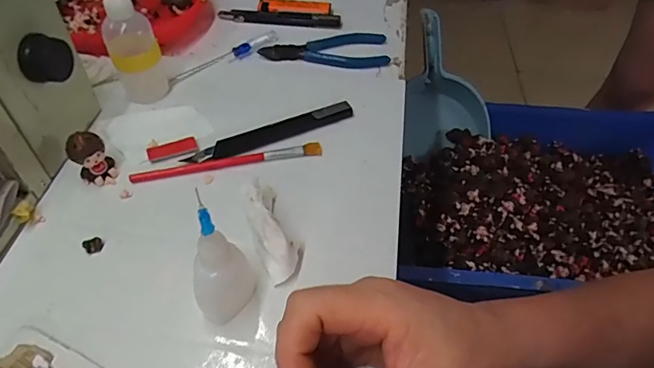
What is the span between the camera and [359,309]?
0.661ft

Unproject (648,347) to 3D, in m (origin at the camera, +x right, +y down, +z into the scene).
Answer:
(0.190, 0.097, 0.274)

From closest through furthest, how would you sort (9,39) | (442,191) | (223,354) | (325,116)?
(223,354) → (9,39) → (325,116) → (442,191)

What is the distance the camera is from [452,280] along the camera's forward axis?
62.6 centimetres

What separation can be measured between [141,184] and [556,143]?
782 mm

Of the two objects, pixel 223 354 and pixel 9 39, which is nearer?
pixel 223 354

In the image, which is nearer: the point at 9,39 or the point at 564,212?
the point at 9,39

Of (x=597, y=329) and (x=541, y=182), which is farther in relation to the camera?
(x=541, y=182)

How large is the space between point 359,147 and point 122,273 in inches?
7.70

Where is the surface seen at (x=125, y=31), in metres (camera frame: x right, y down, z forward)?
(-0.157, -0.119, 0.361)

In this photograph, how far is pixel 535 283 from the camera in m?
0.61

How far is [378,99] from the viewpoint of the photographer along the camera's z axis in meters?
0.41

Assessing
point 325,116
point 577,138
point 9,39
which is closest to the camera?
point 9,39

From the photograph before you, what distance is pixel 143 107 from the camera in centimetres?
39.6

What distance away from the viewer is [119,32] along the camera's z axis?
0.36m

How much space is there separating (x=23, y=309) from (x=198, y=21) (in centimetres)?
32.6

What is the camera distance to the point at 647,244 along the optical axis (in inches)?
27.97

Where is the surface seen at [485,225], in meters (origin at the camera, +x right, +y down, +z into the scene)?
(0.248, 0.065, 0.725)

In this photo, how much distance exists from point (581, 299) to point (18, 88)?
14.92 inches

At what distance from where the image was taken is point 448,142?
2.769 ft

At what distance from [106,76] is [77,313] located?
225 millimetres

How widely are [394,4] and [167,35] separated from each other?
25.2cm

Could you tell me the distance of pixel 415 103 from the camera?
2.772 ft
